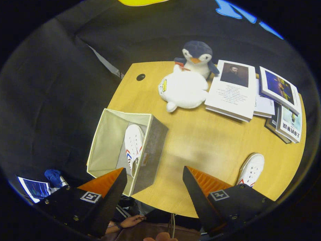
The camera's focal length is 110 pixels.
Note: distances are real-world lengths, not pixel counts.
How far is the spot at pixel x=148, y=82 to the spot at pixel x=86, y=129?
29.5 inches
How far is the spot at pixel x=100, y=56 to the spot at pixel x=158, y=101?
34.6 inches
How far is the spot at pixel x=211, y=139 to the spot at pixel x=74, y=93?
38.5 inches
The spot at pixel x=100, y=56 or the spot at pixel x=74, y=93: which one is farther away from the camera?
the spot at pixel x=100, y=56
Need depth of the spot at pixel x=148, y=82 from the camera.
22.9 inches
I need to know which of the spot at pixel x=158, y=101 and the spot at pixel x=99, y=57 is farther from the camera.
the spot at pixel x=99, y=57
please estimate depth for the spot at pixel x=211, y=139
14.7 inches
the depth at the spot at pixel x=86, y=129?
34.3 inches
